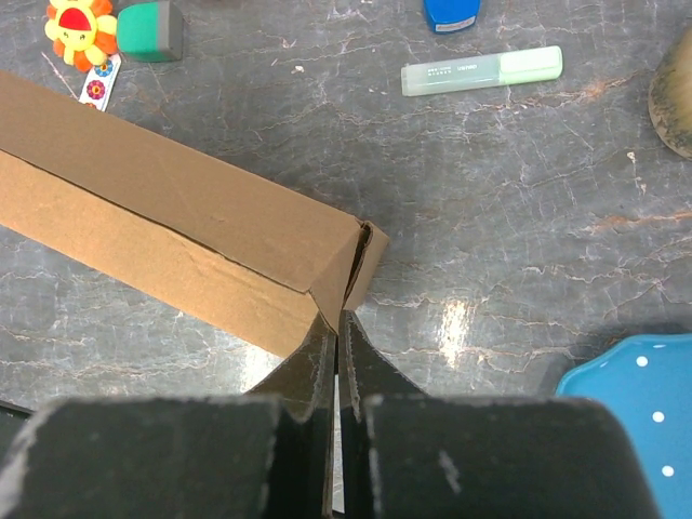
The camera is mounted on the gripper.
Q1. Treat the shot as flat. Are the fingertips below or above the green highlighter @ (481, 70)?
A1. In the shot, the fingertips are below the green highlighter @ (481, 70).

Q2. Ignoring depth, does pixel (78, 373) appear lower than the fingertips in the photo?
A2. Yes.

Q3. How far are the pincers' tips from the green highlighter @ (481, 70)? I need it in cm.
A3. I estimate 25.4 centimetres.

